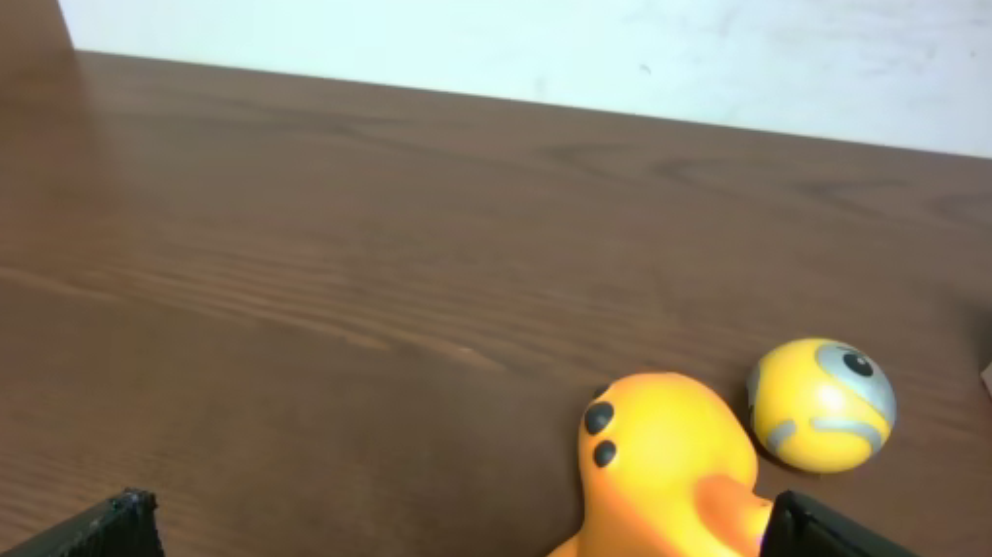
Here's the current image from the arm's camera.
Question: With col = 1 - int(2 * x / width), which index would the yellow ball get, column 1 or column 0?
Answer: Column 0

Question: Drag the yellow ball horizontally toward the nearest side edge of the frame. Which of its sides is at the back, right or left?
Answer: Left

